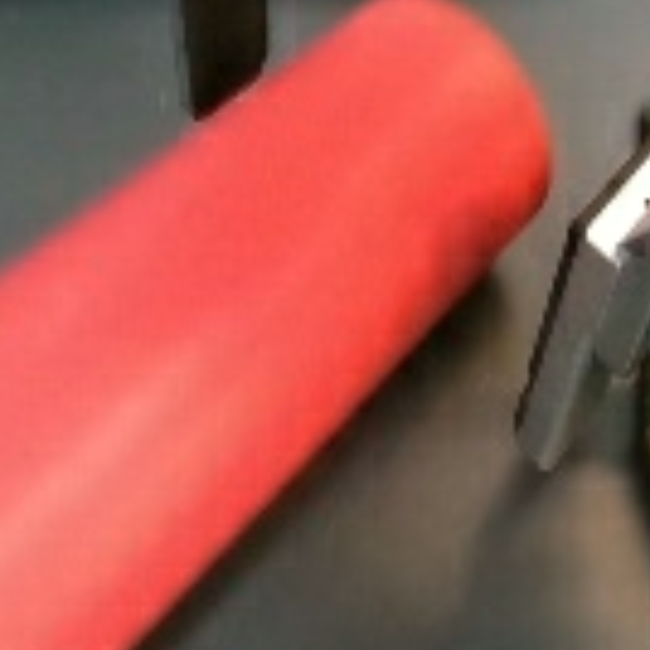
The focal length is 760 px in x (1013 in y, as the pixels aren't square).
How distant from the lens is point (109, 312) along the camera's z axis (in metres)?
0.105

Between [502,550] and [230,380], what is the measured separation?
0.170 ft

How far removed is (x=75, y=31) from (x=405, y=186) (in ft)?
0.433

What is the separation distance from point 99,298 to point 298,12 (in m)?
0.133

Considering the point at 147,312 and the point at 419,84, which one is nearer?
the point at 147,312

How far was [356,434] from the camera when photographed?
0.139 m

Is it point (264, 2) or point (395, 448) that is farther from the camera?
point (264, 2)

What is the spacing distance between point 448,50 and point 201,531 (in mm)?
79

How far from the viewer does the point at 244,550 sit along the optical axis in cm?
12.6

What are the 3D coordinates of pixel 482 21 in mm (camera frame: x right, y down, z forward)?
(44, -63, 215)

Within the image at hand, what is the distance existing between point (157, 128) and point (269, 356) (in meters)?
0.098

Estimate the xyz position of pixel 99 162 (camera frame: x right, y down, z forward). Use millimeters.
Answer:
(-55, -29, 185)

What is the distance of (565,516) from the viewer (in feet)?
0.421

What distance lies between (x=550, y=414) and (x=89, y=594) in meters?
0.077

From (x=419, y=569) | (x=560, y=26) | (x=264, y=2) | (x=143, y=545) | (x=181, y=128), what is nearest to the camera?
(x=143, y=545)

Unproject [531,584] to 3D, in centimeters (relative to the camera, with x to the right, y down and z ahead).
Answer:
(3.3, 3.2, 12.2)

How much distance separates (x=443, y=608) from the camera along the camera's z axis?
0.120 m

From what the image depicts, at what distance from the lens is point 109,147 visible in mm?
188

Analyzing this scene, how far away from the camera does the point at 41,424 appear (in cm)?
9.5

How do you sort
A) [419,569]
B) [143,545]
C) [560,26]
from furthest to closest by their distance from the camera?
[560,26] > [419,569] > [143,545]

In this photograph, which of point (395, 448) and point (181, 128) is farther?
point (181, 128)

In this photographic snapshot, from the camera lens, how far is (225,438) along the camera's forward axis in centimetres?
10.5

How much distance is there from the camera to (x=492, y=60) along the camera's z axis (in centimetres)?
14.0
